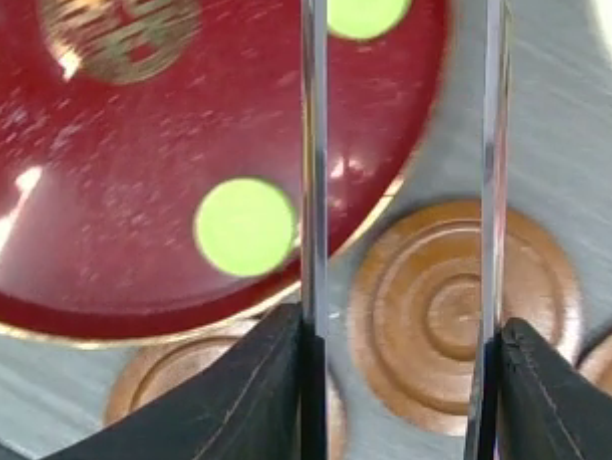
Input: Depth to pixel (414, 400), please. (in centimetres)
Output: 35.8cm
Input: How far into the scene is pixel (151, 230), counting from the camera? (in centimetres)
Output: 37.0cm
Input: Pixel (201, 300): less than 20cm from camera? Yes or no?
Output: no
Input: depth of pixel (418, 91)
(in centimetres)
Output: 35.5cm
Input: Estimate the camera's range to pixel (73, 131). (in centimetres)
Output: 37.1cm
